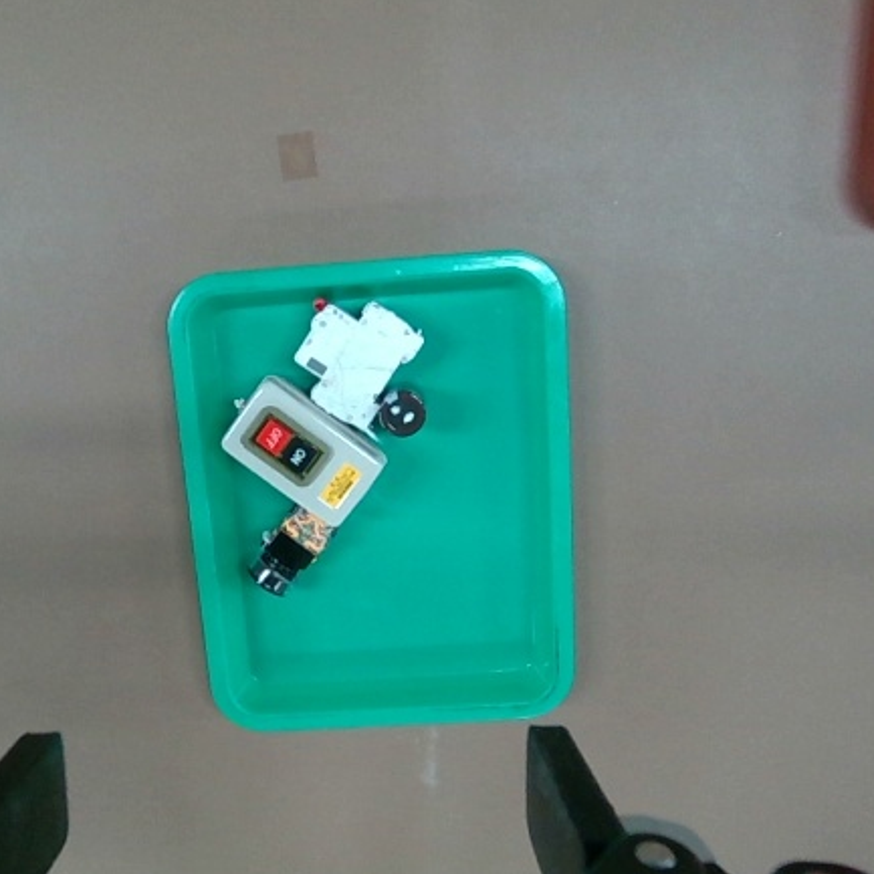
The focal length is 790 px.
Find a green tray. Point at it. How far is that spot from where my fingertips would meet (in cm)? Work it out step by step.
Where the fingertips would meet: pixel (300, 744), depth ≈ 16.4 cm
Green tray: pixel (505, 624), depth ≈ 58.0 cm
Ahead = object depth − fingertip depth = 58.0 − 16.4 = 41.6 cm
Right of the fingertips ≈ 12.6 cm
Down from the fingertips ≈ 6.8 cm
Total distance = √(ahead² + right² + down²) = √(41.6² + 12.6² + 6.8²) = 44.0 cm
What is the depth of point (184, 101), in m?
0.52
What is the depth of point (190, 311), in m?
0.52
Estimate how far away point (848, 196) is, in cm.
51.3
